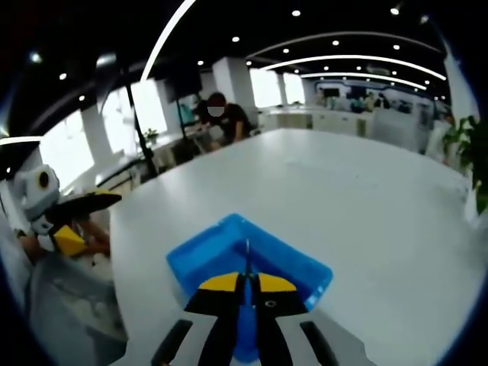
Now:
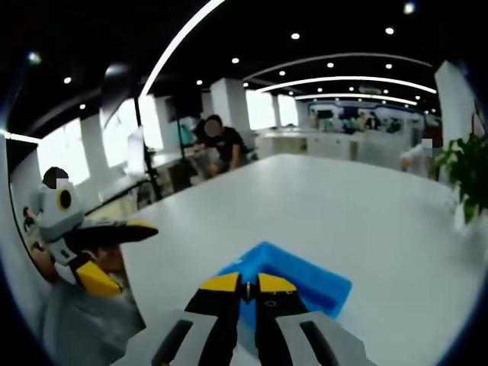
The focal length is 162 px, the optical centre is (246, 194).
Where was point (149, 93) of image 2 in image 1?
[149, 77]
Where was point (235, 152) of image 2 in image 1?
[238, 129]
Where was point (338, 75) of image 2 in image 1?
[344, 53]
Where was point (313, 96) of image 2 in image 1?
[320, 74]
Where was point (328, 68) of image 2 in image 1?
[333, 46]
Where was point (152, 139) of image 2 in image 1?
[153, 121]
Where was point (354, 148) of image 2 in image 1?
[362, 126]
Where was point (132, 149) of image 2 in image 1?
[126, 131]
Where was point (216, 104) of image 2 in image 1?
[219, 82]
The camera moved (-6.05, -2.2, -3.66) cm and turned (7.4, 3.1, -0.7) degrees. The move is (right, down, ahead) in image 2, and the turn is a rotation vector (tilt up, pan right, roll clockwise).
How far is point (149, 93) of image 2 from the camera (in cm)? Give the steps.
Same point in image 1: (149, 77)
Lens distortion: too large to triangulate
Depth ≈ 286.1 cm
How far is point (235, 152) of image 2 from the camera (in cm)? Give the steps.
Same point in image 1: (238, 129)
Lens distortion: small
Corrected for the turn = (238, 129) rotated by (-7.4, -3.1, 0.7) degrees = (230, 152)
Disparity in x = 230 - 235 = -5 px, too small to triangulate
Depth ≈ 199.8 cm
